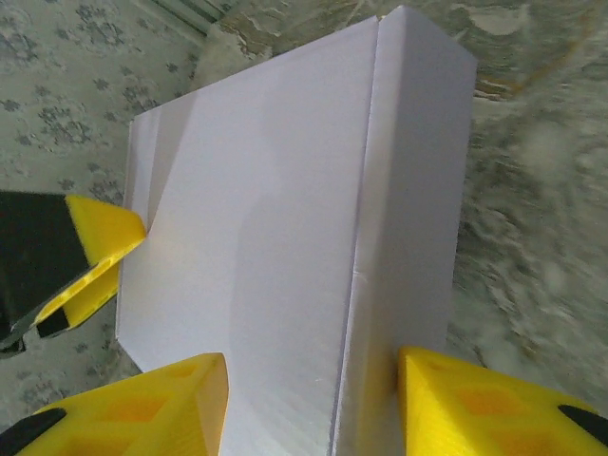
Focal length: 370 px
From where the picture was taken, the box at x=275, y=237 is about 111 mm away.
Between the surface at x=493, y=159 and the surface at x=100, y=62, the more distant from the lens is the surface at x=100, y=62.
The surface at x=166, y=275 has a depth from the camera of 173 mm.
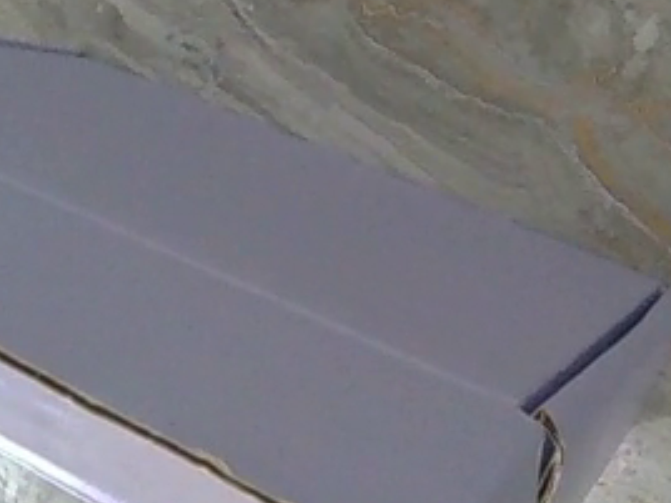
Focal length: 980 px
From where the picture was taken, the surface at x=93, y=11 is about 313 mm away.
The surface at x=507, y=86 has a depth from the camera of 258 mm.
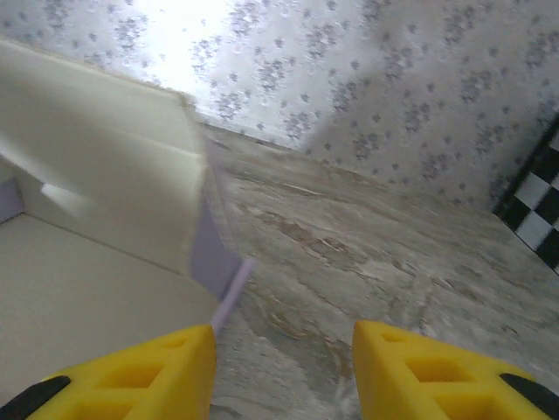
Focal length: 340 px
From where the picture was taken, the surface at x=63, y=361 is about 191 mm away.
The surface at x=116, y=308 has a depth from the camera of 228 mm.
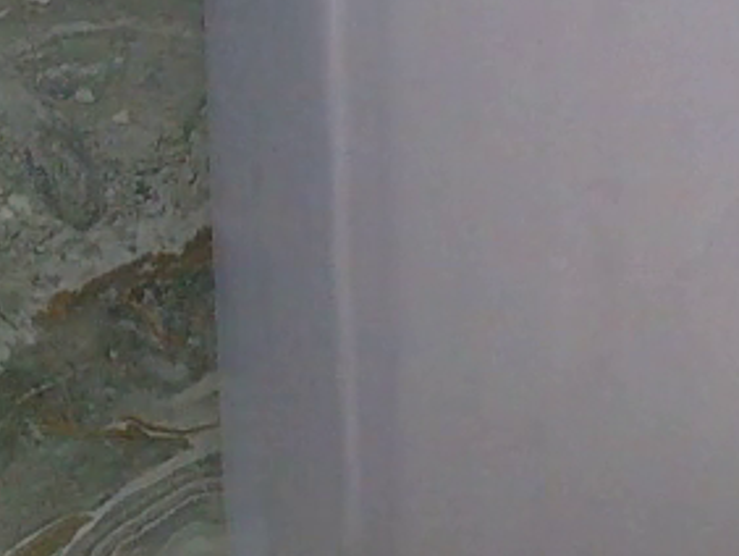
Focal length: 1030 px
From where the picture was taken, the lilac panel at x=556, y=142 is about 57 mm away.
The surface at x=525, y=124 has a depth from the camera of 57 mm.
